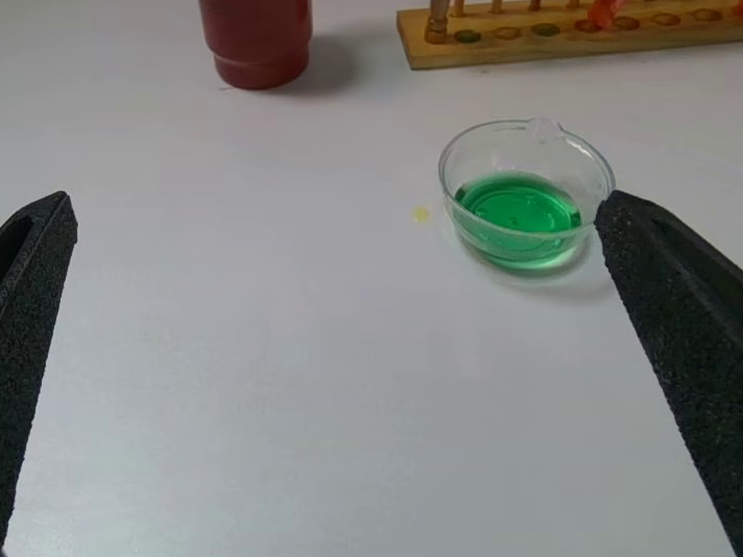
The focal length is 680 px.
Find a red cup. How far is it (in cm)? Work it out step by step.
Position in the image: (253, 0)
Edge pixels: (199, 6), (310, 6)
Size in the image = 310 - 199 = 111 px
Real size ≈ 7.3 cm
Distance from the camera = focal length · real size / size in the image = 680 · 7.3 / 111 = 44.7 cm
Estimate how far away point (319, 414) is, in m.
0.309
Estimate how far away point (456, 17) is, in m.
0.510
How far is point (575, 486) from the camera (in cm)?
27.9
